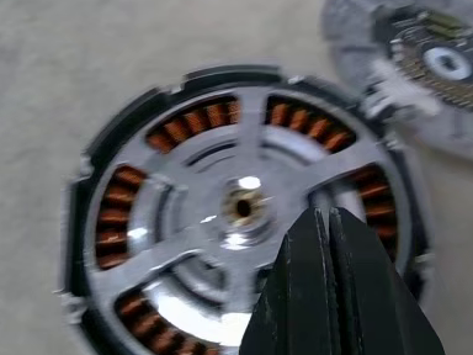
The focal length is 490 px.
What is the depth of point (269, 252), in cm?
10.8
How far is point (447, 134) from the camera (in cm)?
15.2
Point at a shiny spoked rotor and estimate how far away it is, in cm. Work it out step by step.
Position in the image: (191, 194)
Opposite edges: (77, 330), (383, 127)
Span in pixels = √((383 - 77)² + (330 - 127)²) = 367 px
Physical span ≈ 8.8 cm
Distance from the camera = focal length × physical span / span in pixels = 490 × 8.8 / 367 = 11.7 cm
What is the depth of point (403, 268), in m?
0.110
